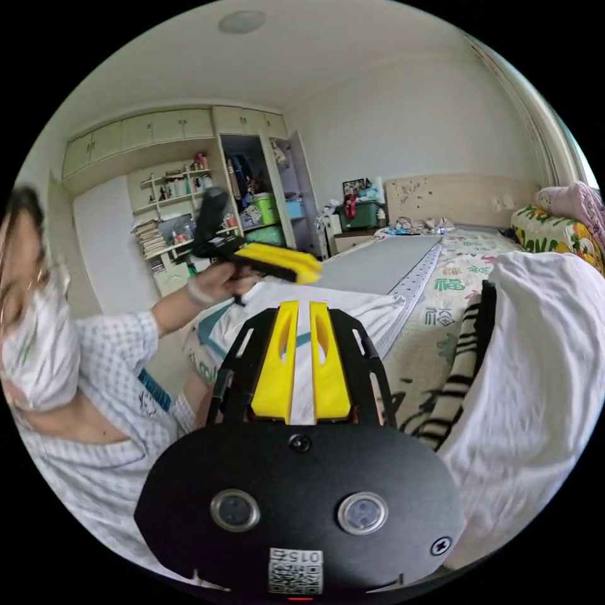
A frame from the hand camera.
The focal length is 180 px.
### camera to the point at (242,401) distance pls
6.2 centimetres, roughly.

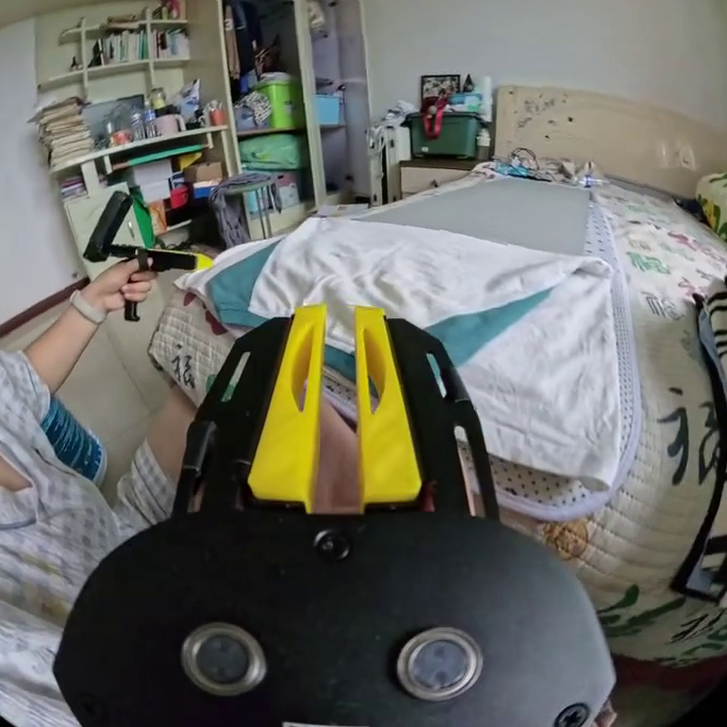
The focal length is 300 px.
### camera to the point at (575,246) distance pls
47.7 centimetres, roughly.

